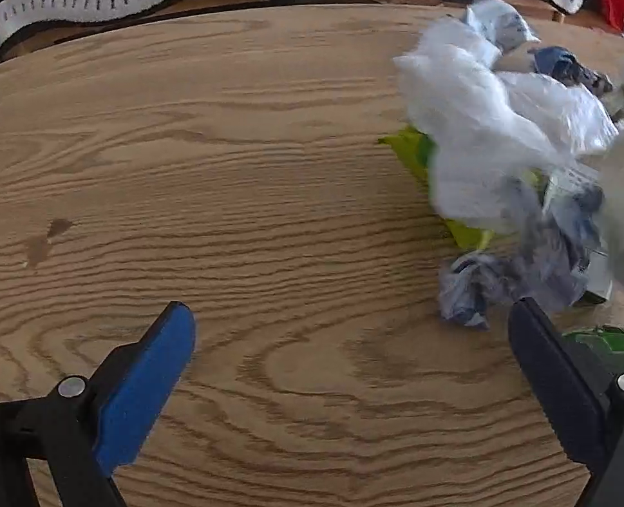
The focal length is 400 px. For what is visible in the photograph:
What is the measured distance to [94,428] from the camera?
66mm

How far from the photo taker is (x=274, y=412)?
0.162 meters

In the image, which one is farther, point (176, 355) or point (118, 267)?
point (118, 267)

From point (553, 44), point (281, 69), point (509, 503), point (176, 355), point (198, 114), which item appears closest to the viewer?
point (176, 355)

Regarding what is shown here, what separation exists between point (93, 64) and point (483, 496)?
44.4 centimetres

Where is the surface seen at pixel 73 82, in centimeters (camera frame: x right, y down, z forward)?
(-23.2, -15.0, 30.0)

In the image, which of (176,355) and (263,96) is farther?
(263,96)

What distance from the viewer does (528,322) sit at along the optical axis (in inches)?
3.84

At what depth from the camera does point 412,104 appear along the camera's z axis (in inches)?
6.86

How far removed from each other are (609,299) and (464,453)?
124 mm

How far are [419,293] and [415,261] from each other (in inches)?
0.72

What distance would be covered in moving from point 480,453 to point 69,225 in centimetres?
25.3

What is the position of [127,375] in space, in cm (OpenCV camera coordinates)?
(-4.2, 2.9, 8.0)

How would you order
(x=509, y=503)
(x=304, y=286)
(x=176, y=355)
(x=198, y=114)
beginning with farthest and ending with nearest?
1. (x=198, y=114)
2. (x=304, y=286)
3. (x=509, y=503)
4. (x=176, y=355)

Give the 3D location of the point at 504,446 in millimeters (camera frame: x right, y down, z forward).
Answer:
(82, 90, 147)

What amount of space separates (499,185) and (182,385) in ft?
0.532

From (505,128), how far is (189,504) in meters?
0.207

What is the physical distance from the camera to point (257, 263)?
20.1 cm

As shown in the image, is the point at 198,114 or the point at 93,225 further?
the point at 198,114

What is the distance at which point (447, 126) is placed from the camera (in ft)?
0.520

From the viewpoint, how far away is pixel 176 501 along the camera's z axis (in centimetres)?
13.8

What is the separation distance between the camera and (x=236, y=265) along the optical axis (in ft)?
0.658

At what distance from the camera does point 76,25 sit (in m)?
0.685
